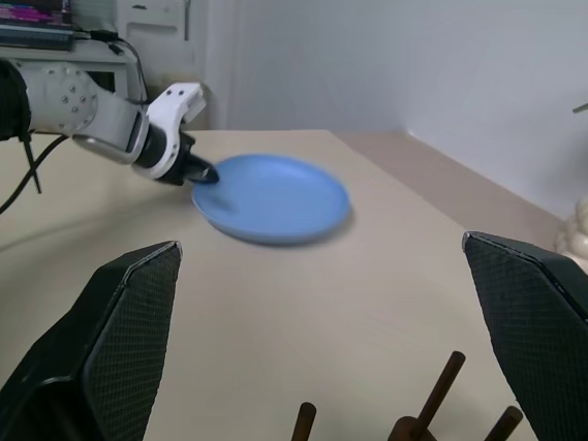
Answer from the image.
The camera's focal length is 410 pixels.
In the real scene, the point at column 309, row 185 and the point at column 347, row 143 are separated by 0.24 metres, point to point.
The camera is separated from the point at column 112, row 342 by 0.06 metres.
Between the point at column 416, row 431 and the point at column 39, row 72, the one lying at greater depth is the point at column 39, row 72.
